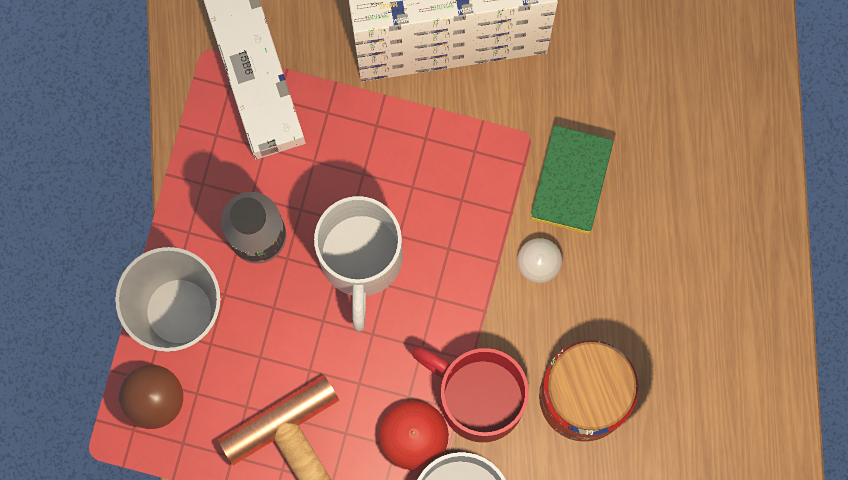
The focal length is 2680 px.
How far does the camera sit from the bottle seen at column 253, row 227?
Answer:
Approx. 2.3 m.
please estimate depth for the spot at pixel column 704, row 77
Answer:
Approx. 2.4 m.
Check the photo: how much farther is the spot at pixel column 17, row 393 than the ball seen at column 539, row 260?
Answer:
Approx. 0.9 m.
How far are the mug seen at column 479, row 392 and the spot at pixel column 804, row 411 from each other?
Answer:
Approx. 0.3 m.
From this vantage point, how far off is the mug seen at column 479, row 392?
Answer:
Approx. 2.4 m.
